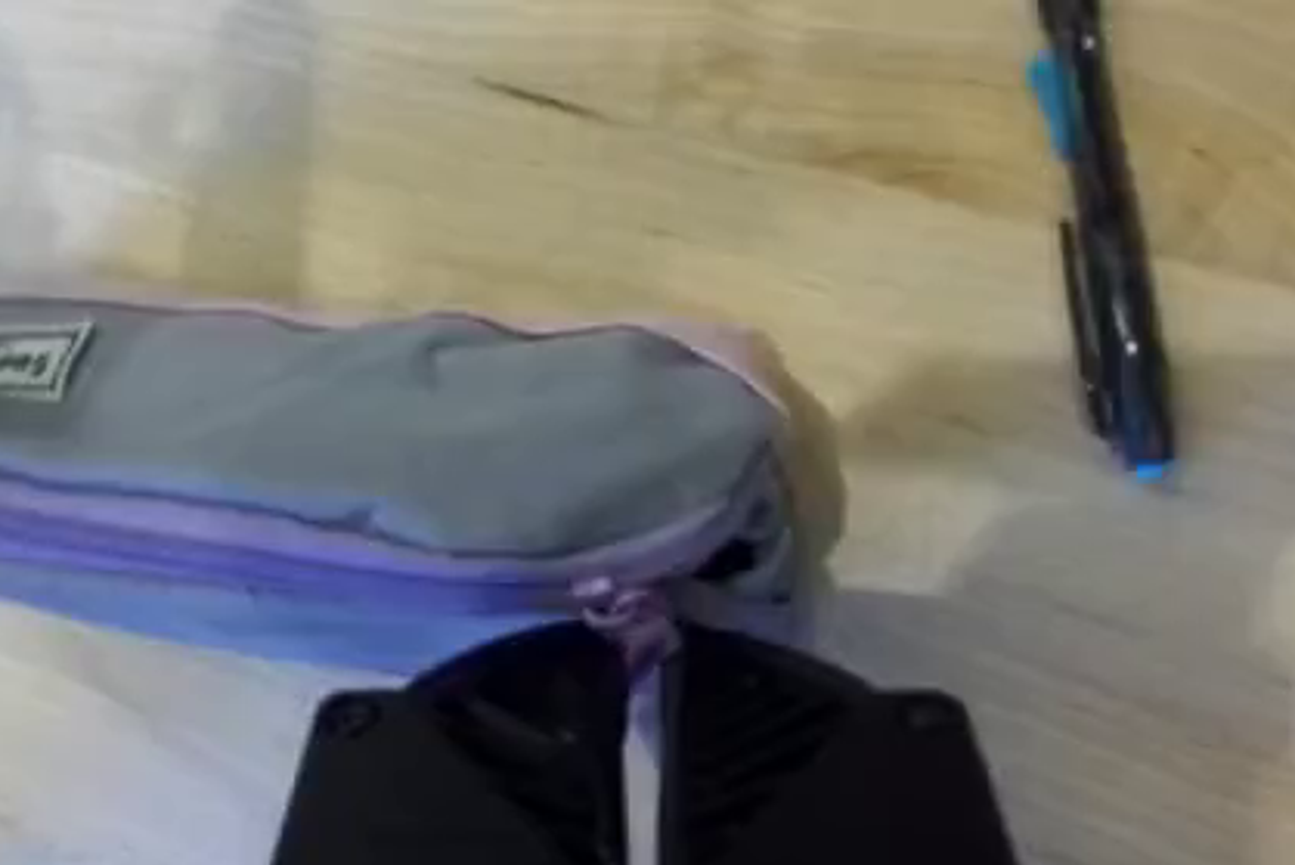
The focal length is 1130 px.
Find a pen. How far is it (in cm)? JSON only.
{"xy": [1101, 230], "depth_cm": 23.7}
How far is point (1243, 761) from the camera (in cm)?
24.3
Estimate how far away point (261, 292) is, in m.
0.294
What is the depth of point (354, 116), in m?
0.285
